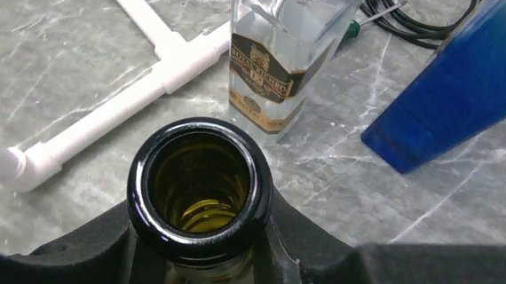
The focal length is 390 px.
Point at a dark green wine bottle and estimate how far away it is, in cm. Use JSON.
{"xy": [195, 237], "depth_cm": 9.5}
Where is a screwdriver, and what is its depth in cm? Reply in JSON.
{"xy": [391, 9], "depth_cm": 44.1}
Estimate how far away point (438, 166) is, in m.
0.39
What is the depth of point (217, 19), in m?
0.45
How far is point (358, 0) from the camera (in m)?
0.23
